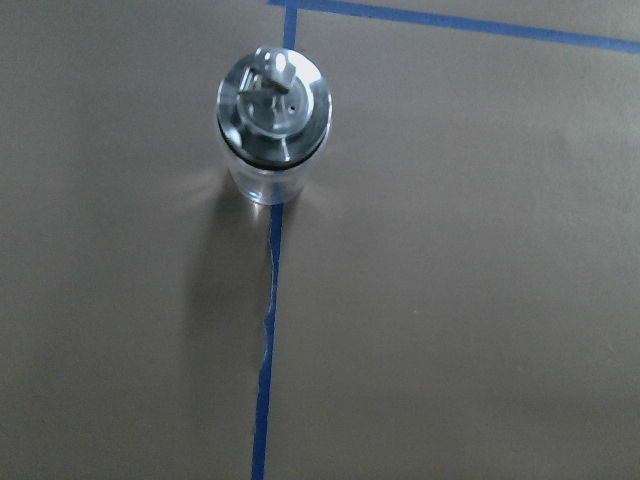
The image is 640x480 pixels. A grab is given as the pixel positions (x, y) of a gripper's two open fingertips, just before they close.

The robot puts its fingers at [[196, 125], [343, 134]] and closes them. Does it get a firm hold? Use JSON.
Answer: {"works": true}

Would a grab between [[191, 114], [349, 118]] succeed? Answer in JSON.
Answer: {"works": true}

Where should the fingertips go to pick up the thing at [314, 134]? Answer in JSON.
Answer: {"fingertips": [[196, 107], [344, 136]]}

